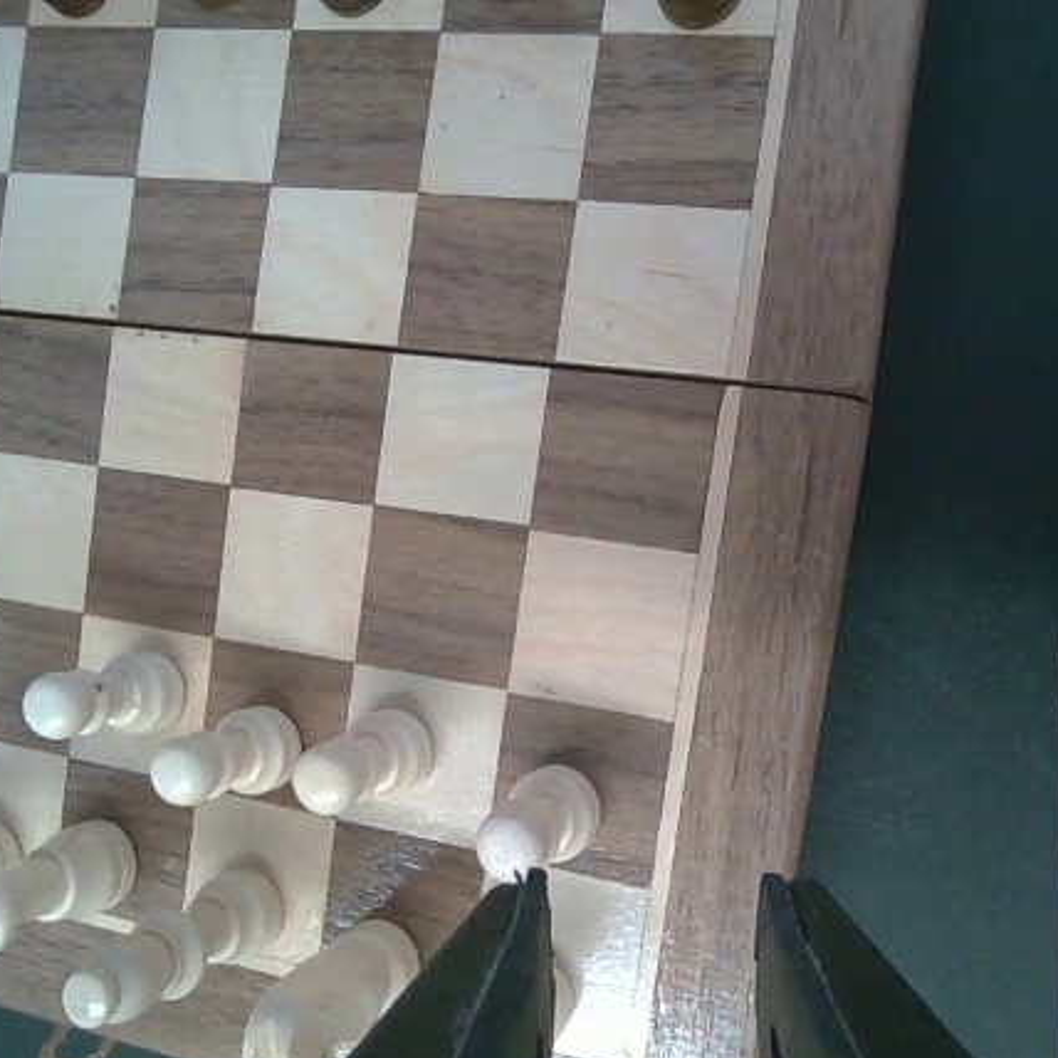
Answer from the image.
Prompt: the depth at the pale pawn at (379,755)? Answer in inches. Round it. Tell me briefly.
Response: From where the picture was taken, the pale pawn at (379,755) is about 6 inches away.

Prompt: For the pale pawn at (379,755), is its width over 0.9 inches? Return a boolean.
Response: false

